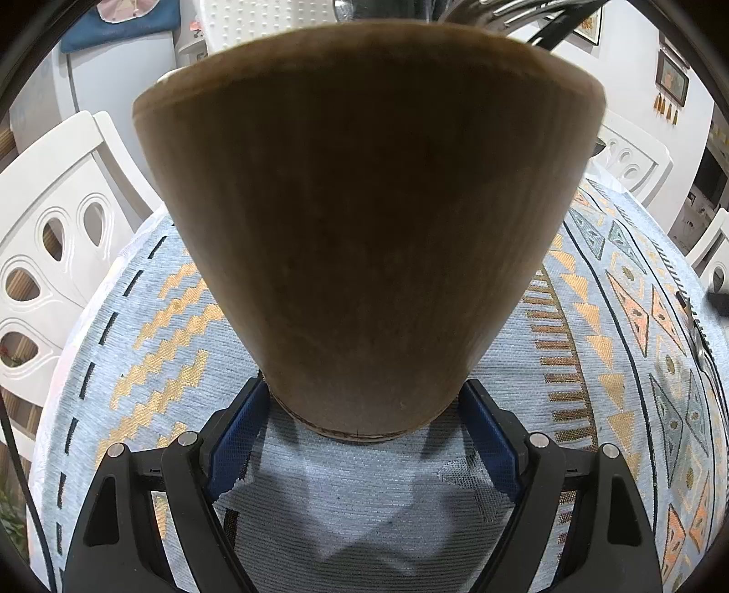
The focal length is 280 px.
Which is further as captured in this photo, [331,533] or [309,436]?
[309,436]

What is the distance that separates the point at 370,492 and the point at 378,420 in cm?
3.4

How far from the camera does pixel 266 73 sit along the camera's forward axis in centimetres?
2.4

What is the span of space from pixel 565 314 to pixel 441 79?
0.170 meters

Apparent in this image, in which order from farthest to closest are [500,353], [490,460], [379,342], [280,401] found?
[500,353], [280,401], [490,460], [379,342]

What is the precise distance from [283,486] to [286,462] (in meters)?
0.010

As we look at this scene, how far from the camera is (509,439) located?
0.072 metres

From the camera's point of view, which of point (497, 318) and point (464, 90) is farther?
point (497, 318)

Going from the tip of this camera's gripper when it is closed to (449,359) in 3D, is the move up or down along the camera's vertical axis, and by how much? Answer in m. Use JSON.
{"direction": "up", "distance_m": 0.021}

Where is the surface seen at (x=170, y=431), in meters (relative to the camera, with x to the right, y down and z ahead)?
(-0.088, 0.058, 0.099)

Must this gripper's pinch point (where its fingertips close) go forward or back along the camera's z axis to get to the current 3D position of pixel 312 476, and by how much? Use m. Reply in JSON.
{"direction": "back", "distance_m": 0.037}

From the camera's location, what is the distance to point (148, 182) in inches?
10.63

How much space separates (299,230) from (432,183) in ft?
0.062

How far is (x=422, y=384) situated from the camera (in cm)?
7.2

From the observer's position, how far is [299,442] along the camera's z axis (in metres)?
0.102

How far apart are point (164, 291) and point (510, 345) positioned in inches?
8.19

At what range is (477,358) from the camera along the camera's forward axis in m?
0.079

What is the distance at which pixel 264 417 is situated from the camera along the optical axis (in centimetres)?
10.5

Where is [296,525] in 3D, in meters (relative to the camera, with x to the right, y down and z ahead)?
(-0.024, 0.083, 0.080)

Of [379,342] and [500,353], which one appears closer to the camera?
[379,342]

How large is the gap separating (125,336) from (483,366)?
0.667ft

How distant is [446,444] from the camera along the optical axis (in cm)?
10.2

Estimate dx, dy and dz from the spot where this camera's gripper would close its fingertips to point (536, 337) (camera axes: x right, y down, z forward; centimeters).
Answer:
(9.7, -1.8, 0.2)

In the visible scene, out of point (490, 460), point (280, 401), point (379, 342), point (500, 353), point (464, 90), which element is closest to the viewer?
point (464, 90)

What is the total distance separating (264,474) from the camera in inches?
3.65

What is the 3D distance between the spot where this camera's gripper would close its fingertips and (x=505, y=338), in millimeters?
78

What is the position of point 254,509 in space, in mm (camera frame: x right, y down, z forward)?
(-41, 80, 83)
